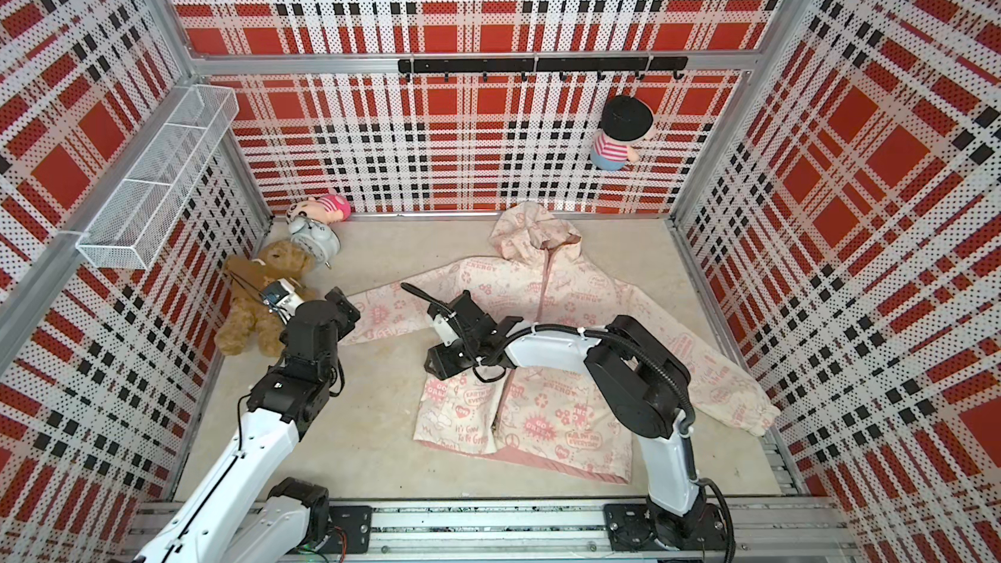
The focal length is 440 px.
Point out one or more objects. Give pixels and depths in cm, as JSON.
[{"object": "pink plush doll", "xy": [328, 208], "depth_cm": 117.7}, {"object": "white wire mesh basket", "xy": [123, 232], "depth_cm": 69.3}, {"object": "black-haired striped doll", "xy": [625, 119], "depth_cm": 94.2}]
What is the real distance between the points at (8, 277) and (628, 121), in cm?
107.0
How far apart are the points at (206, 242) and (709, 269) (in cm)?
124.8
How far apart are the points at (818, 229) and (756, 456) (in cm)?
44.2
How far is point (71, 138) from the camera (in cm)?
64.9
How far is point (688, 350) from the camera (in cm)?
96.2
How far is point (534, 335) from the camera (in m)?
0.652
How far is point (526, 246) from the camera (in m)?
1.075
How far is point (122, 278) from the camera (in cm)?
74.8
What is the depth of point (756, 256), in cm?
96.8
